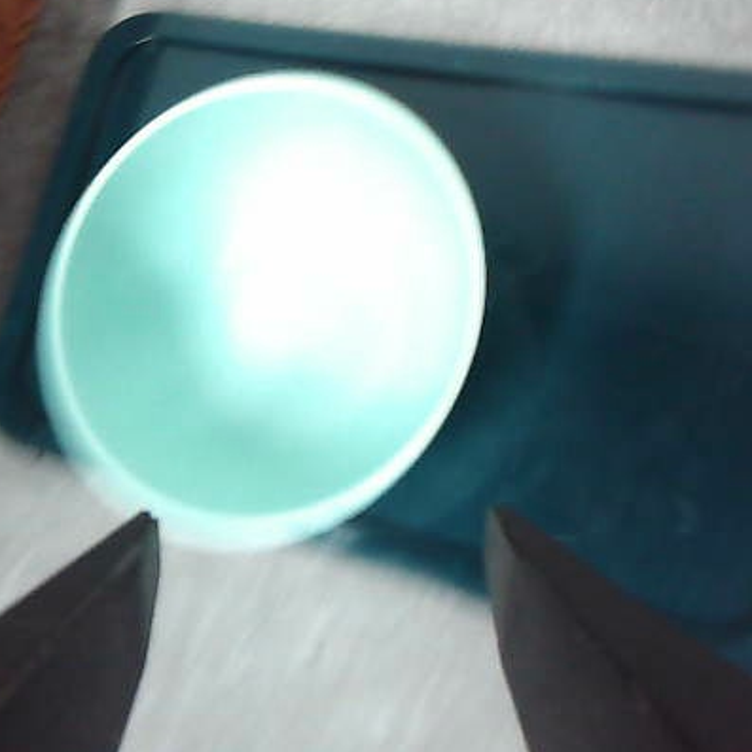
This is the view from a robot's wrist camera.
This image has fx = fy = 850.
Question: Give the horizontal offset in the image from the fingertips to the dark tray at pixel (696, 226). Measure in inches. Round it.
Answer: Right by 4 in.

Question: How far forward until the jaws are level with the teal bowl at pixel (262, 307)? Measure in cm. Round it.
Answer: Approximately 16 cm.

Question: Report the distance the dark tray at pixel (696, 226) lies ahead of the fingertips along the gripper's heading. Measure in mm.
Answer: Approximately 133 mm.

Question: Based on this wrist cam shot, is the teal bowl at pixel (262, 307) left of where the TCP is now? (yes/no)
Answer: Yes.

